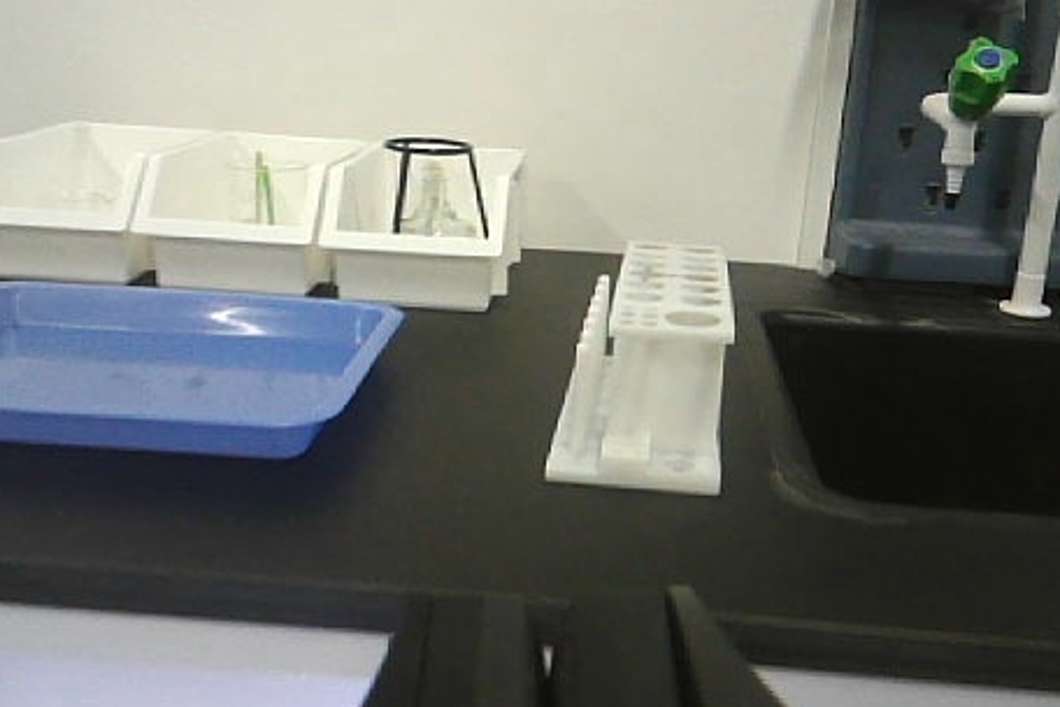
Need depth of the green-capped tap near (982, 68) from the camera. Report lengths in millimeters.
~818 millimeters
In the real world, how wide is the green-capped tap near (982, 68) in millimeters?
~41 millimeters
